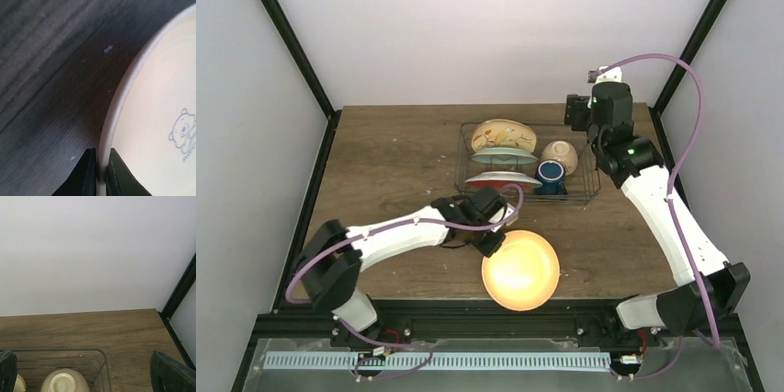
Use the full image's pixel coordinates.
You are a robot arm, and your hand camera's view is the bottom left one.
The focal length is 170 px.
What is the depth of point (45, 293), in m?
0.533
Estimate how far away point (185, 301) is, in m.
0.560
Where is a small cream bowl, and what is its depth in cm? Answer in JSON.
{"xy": [64, 389], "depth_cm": 35.0}
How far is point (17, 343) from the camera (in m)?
0.514
